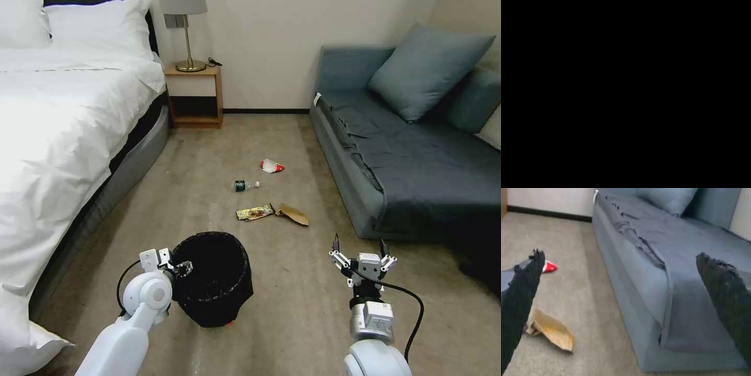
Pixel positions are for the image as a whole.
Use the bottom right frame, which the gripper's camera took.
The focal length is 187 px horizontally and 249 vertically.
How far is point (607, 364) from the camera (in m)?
0.673
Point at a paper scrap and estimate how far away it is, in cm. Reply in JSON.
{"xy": [552, 329], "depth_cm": 68.5}
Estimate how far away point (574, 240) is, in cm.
152.4
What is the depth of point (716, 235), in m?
1.004
